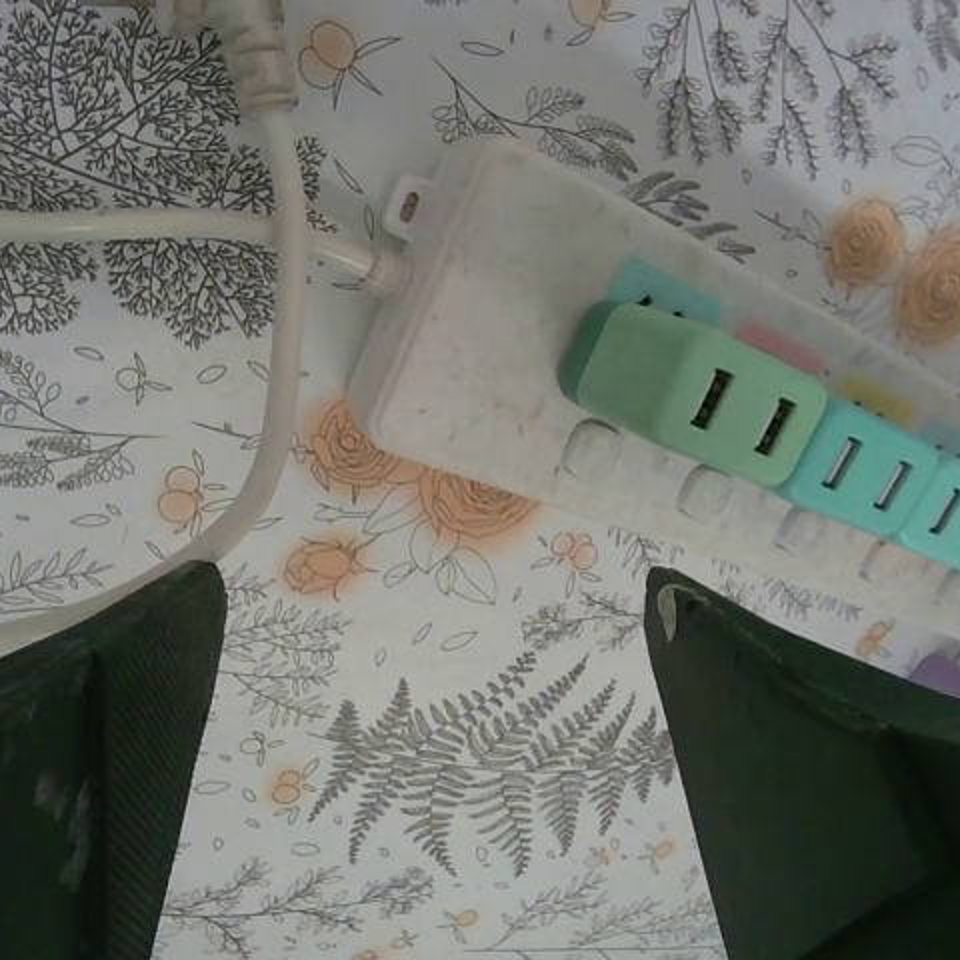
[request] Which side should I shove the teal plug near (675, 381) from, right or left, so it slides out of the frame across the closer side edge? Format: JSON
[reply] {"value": "left"}
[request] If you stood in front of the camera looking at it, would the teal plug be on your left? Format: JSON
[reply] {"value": "yes"}
